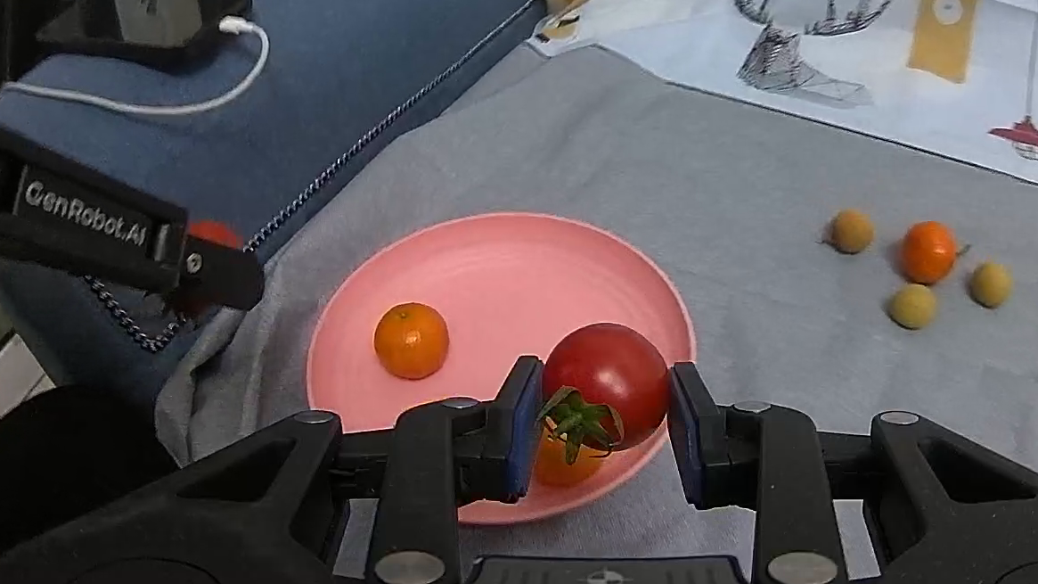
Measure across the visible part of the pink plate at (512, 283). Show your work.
True span ~ 19.7 cm
Opposite edges: (310, 348), (660, 271)
Apparent span = sqrt((660 - 310)**2 + (348 - 271)**2) = 358 px
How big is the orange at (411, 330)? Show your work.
True span ~ 4.0 cm
Opposite edges: (411, 302), (411, 379)
Apparent span = 379 - 302 = 77 px
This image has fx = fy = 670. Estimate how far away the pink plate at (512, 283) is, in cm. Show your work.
Depth = focal length * true span / apparent span = 670 * 19.7 / 358 = 36.9 cm
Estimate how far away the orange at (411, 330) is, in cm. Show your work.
Depth = focal length * true span / apparent span = 670 * 4.0 / 77 = 34.8 cm
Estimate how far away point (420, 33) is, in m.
0.500
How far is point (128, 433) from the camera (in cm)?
28.1
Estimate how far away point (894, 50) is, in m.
0.606
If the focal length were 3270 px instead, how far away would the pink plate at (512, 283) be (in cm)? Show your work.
Depth = focal length * true span / apparent span = 3270 * 19.7 / 358 = 179.9 cm
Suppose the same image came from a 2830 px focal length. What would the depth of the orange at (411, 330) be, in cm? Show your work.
Depth = focal length * true span / apparent span = 2830 * 4.0 / 77 = 147.0 cm
